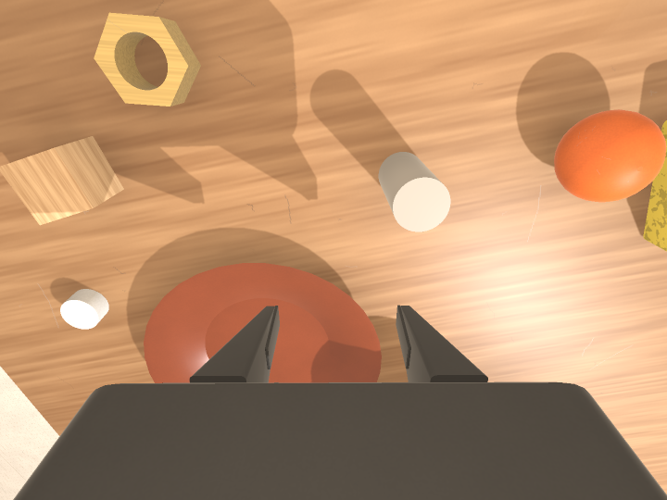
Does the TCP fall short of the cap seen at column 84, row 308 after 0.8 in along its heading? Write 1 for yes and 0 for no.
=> 1
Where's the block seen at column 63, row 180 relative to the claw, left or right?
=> left
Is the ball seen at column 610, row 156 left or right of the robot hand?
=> right
